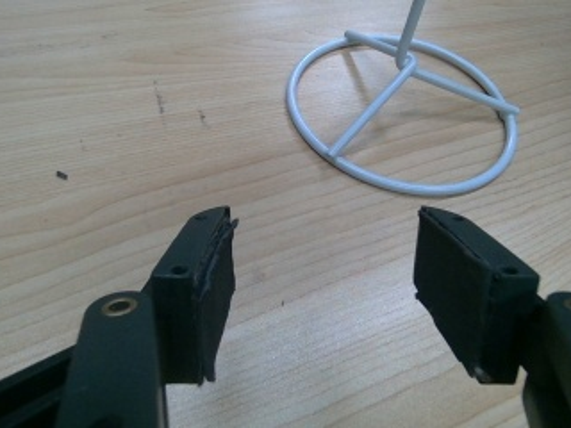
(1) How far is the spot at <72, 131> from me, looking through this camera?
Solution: 0.198 m.
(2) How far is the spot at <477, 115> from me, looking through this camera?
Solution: 0.233 m.
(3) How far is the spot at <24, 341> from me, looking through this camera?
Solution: 0.139 m.
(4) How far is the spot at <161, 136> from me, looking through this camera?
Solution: 0.201 m.
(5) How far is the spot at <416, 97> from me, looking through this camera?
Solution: 0.238 m.
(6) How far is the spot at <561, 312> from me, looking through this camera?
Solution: 0.063 m.
